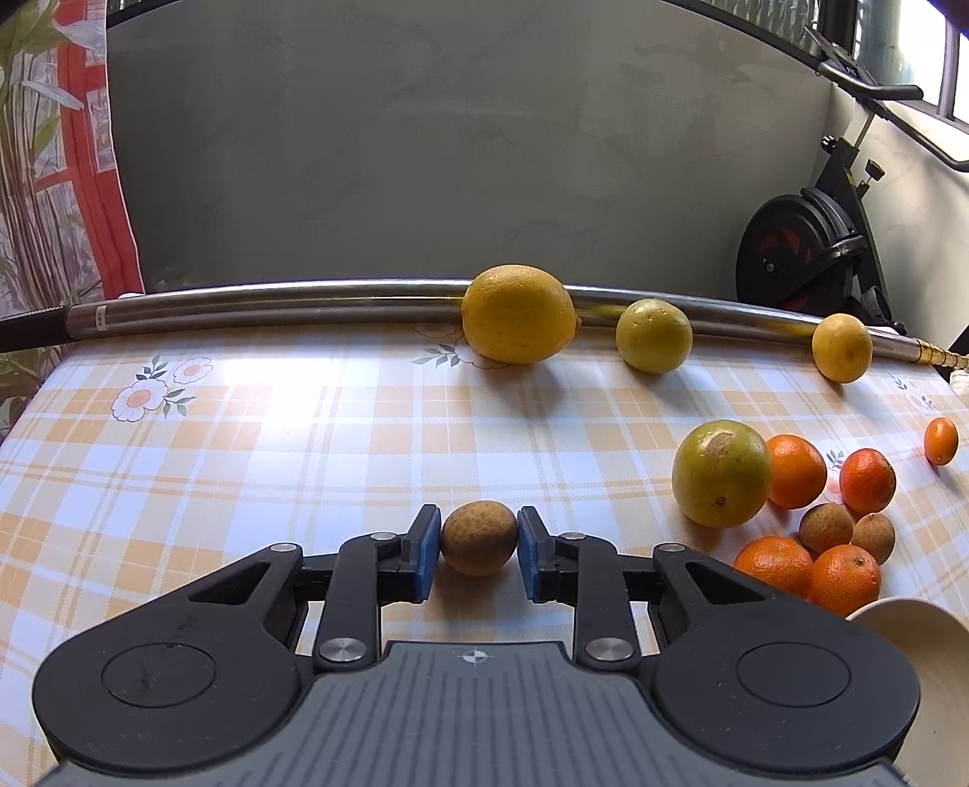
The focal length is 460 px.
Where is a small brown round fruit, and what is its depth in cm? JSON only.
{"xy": [479, 536], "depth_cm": 13.5}
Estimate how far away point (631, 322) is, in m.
0.25
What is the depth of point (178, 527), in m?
0.16
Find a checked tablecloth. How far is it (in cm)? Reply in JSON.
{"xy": [273, 454], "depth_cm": 19.5}
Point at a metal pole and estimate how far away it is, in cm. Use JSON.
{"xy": [273, 302], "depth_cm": 26.5}
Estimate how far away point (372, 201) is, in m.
1.14
